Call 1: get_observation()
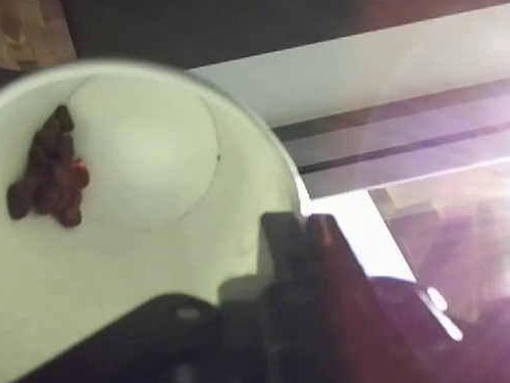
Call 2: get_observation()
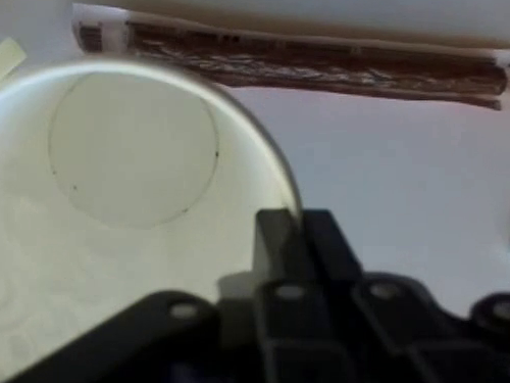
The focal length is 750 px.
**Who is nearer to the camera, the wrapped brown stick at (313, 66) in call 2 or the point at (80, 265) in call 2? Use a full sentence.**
Between the point at (80, 265) in call 2 and the wrapped brown stick at (313, 66) in call 2, the nearer to the camera turns out to be the point at (80, 265) in call 2.

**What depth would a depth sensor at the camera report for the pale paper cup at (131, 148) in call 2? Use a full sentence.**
Relative to the camera, the pale paper cup at (131, 148) in call 2 sits at a depth of 22.5 cm.

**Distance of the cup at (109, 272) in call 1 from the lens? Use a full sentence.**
Seen from the camera, the cup at (109, 272) in call 1 lies at a depth of 22.6 cm.

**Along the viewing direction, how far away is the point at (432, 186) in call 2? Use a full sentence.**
Along the camera's viewing axis, the point at (432, 186) in call 2 is 39.8 cm out.

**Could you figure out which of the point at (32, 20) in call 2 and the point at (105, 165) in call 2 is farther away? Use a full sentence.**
Comparing the point at (105, 165) in call 2 and the point at (32, 20) in call 2, the more distant object is the point at (32, 20) in call 2.

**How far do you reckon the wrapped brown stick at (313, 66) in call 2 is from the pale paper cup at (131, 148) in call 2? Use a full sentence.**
A string stretched from the wrapped brown stick at (313, 66) in call 2 to the pale paper cup at (131, 148) in call 2 would measure 15.8 cm.

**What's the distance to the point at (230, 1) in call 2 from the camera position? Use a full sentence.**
The point at (230, 1) in call 2 has a depth from the camera of 35.3 cm.

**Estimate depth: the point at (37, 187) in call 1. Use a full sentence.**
The distance from the camera to the point at (37, 187) in call 1 is 21.9 cm.

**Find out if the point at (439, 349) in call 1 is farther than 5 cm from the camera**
yes

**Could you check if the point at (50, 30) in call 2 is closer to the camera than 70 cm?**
yes

